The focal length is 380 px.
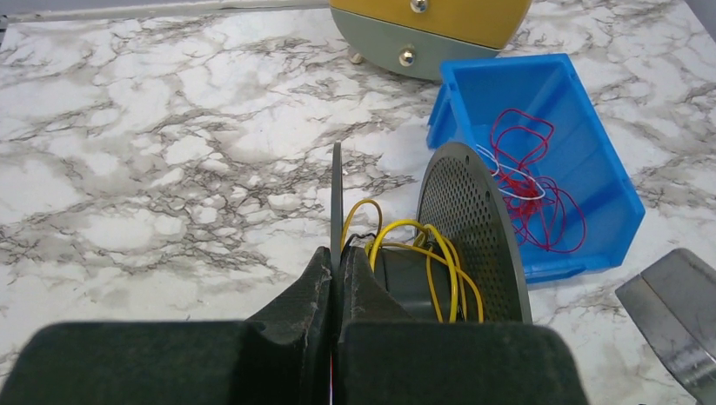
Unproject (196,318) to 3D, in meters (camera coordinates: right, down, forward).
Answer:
(-0.170, 0.122, 0.393)

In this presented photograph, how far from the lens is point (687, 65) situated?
0.59m

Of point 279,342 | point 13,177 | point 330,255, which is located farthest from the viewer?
point 13,177

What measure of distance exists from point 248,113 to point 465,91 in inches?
11.15

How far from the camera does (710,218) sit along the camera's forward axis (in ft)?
1.56

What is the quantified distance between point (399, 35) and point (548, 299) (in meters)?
0.36

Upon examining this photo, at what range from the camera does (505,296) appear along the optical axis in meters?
0.14

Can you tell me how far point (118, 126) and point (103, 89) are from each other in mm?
72

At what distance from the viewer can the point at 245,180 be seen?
46.6 centimetres

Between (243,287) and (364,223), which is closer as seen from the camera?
(243,287)

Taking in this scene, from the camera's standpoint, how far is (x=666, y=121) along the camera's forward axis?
54.2 centimetres

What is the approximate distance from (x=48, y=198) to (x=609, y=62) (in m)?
0.81

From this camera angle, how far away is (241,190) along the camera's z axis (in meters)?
0.46

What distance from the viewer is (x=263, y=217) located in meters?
0.45

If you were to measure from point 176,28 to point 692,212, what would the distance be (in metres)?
0.77

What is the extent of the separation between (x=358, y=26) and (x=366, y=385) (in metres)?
0.51

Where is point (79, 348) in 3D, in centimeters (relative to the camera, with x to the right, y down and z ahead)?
(-2.4, 1.3, 3.2)

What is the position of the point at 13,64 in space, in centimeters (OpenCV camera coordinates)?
(-47.8, -19.1, 52.5)

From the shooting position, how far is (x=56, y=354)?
0.03m

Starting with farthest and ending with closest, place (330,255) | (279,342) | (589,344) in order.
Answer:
(589,344), (330,255), (279,342)

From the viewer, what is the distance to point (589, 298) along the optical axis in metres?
0.42

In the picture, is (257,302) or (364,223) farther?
(364,223)

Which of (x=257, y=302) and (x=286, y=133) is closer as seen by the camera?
(x=257, y=302)
